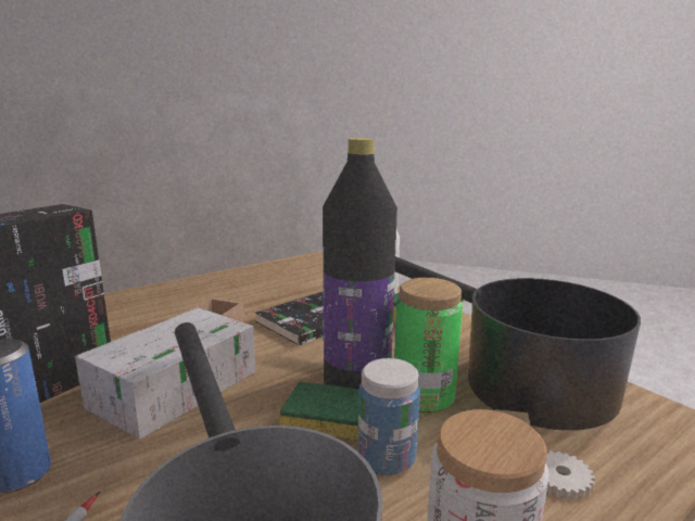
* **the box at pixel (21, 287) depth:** 60 centimeters
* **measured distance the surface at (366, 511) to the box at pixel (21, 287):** 45 centimeters
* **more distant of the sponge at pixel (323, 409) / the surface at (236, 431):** the sponge at pixel (323, 409)
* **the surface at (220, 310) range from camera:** 87 centimeters
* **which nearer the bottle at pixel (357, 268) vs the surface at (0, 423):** the surface at (0, 423)
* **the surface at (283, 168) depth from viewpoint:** 113 centimeters
